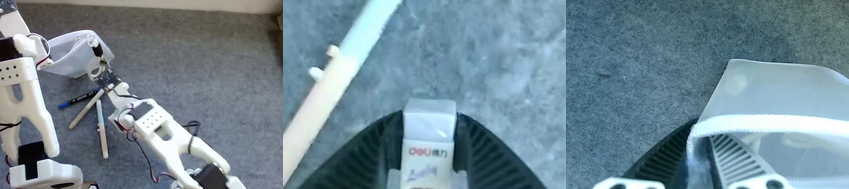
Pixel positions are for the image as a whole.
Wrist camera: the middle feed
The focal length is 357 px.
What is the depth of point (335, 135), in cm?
16.4
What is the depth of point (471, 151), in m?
0.108
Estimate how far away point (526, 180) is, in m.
0.094
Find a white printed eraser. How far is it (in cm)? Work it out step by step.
Pixel: (430, 154)
Opposite edges: (401, 171), (450, 174)
Apparent size = √((450 − 401)² + (174 − 171)²) = 49 px
Actual size ≈ 1.6 cm
Depth = focal length × actual size / apparent size = 357 × 1.6 / 49 = 11.7 cm
